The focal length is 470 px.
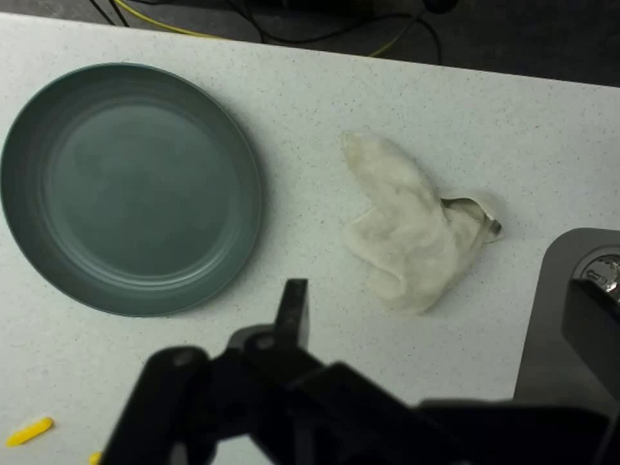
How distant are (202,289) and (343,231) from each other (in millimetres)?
163

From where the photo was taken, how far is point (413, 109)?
486 millimetres

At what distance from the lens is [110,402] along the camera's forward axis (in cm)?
57.5

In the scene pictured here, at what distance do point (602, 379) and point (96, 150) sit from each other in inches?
19.41

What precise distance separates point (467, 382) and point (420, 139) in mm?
298

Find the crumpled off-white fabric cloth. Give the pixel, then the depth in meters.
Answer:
(418, 239), 0.490 meters

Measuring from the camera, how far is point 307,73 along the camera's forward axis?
0.482m

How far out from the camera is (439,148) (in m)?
0.495

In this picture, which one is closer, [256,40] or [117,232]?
[117,232]

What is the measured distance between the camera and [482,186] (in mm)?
503

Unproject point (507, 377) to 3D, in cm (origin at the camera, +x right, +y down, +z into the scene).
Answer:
(24.0, 17.7, 56.1)

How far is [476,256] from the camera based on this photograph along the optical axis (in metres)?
0.522

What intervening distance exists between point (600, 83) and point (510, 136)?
1.145m

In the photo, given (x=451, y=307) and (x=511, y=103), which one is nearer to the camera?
(x=511, y=103)

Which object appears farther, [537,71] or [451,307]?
[537,71]

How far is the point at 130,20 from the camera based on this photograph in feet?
4.458

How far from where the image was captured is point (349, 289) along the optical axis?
0.536 meters

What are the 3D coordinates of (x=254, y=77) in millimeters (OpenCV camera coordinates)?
(-55, -157, 485)
